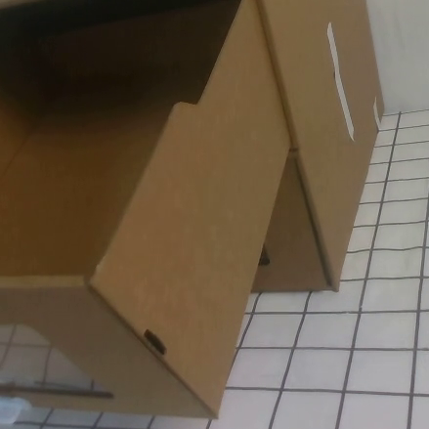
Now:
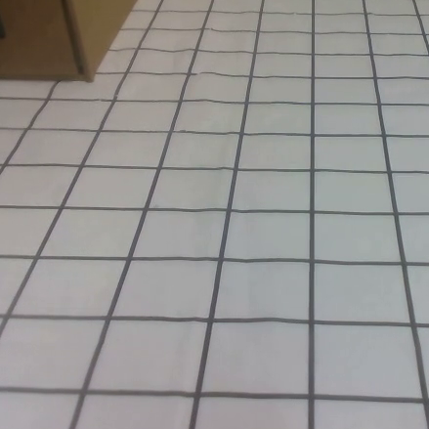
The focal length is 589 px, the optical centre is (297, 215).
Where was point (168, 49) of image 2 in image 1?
[398, 247]
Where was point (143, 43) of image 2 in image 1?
[375, 242]
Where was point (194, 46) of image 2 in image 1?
[422, 242]
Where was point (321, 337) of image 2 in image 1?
out of view
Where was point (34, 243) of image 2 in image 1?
out of view
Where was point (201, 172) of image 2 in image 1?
out of view
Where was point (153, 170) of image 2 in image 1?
[407, 397]
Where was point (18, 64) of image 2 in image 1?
[278, 281]
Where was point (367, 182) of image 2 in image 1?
out of view
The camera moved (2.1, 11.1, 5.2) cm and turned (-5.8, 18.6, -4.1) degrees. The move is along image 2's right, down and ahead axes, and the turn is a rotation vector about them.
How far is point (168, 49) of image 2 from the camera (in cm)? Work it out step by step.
Match in image 1: (398, 247)
Lens distortion: small
Without the rotation = (398, 247) rotated by (5.8, -18.6, 4.1) degrees = (205, 187)
Shift in y = 187 - 49 = 138 px
Pixels from centre = 187 - 215 = -28 px
Depth = (focal length * move down - pixels from centre * move ahead) / shift = (589 * 11.1 - (-28) * 5.2) / 138 = (6537.9 - (-145.6)) / 138 = 6683.5 / 138 = 48.4 cm
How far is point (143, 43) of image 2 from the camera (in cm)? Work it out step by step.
Match in image 1: (375, 242)
Lens distortion: small
Without the rotation = (375, 242) rotated by (5.8, -18.6, 4.1) degrees = (182, 180)
Shift in y = 180 - 43 = 137 px
Pixels from centre = 180 - 215 = -35 px
Depth = (focal length * move down - pixels from centre * move ahead) / shift = (589 * 11.1 - (-35) * 5.2) / 137 = (6537.9 - (-182)) / 137 = 6719.9 / 137 = 49.1 cm
